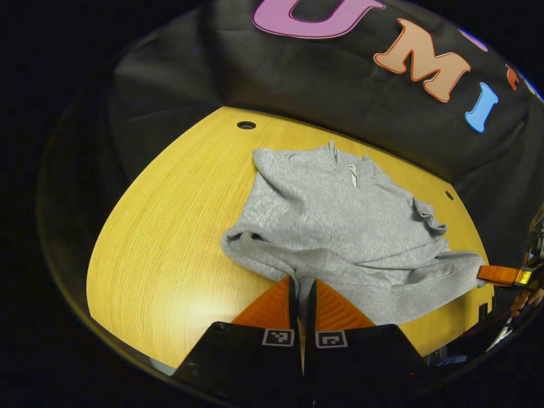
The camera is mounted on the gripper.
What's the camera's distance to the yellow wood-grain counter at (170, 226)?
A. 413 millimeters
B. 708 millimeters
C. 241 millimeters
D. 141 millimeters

C.

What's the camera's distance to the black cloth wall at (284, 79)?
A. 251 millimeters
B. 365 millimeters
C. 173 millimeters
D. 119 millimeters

B.

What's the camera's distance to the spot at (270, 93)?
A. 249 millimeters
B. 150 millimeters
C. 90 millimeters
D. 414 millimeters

D.

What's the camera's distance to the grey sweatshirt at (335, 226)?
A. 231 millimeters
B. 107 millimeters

A.

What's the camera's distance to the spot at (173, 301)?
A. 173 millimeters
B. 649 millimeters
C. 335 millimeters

A.

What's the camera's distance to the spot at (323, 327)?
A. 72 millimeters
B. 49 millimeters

A.

